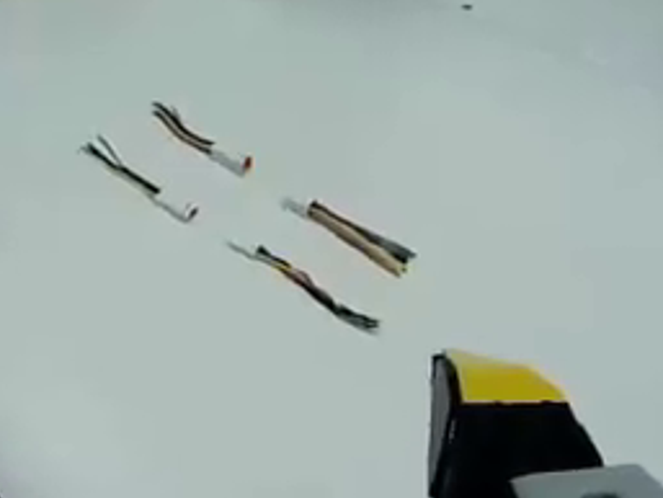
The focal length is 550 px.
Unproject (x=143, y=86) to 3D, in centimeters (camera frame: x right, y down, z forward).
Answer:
(-14.4, -12.4, 38.7)

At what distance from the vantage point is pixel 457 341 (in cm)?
27.5

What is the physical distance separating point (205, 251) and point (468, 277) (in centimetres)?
14.8

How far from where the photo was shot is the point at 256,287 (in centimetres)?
28.0

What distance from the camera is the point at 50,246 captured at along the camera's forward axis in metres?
0.27

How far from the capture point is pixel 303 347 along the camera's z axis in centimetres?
26.2

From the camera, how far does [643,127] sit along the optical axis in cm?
43.9

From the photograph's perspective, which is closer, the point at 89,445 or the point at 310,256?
the point at 89,445

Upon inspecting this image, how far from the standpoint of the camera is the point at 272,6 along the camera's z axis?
0.51 metres

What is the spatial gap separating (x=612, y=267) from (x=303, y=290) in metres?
0.20

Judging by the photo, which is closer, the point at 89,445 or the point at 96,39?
the point at 89,445

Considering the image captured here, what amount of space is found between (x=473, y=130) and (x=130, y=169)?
0.25m

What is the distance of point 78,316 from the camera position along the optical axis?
9.83 inches

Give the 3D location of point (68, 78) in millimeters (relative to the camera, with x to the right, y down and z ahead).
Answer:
(-209, -134, 383)

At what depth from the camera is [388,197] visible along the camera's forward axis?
1.113ft

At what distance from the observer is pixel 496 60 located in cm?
48.3

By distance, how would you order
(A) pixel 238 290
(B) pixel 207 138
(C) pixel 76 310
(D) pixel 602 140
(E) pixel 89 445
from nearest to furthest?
(E) pixel 89 445
(C) pixel 76 310
(A) pixel 238 290
(B) pixel 207 138
(D) pixel 602 140

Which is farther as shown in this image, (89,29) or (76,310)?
(89,29)

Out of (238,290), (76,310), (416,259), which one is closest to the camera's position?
(76,310)

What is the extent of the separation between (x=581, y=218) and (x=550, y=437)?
29.4 centimetres

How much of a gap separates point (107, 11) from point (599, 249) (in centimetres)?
48.6

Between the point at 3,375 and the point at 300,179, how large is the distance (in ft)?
0.68

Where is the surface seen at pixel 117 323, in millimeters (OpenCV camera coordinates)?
(-102, 40, 252)
